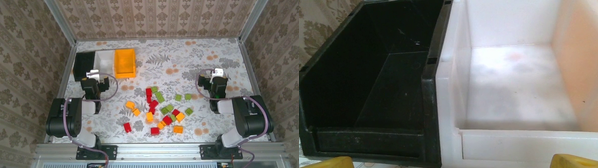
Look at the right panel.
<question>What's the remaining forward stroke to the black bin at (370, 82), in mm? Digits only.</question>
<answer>159</answer>
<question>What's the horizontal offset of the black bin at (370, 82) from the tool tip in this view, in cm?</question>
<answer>left by 10.0</answer>
